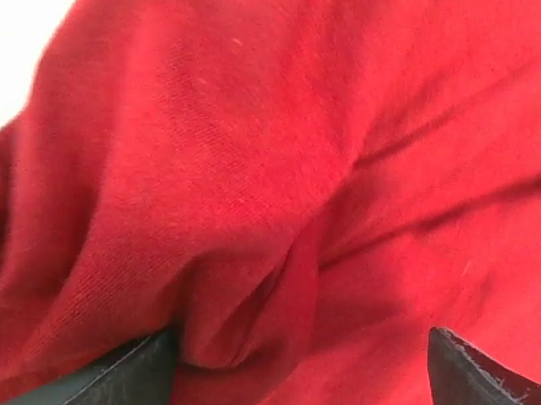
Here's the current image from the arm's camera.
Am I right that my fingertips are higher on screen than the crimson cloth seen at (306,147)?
no
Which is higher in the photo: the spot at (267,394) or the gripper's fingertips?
the gripper's fingertips
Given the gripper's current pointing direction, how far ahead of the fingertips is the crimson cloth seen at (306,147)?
approximately 1.7 cm
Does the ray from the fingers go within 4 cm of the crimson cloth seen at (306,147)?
no
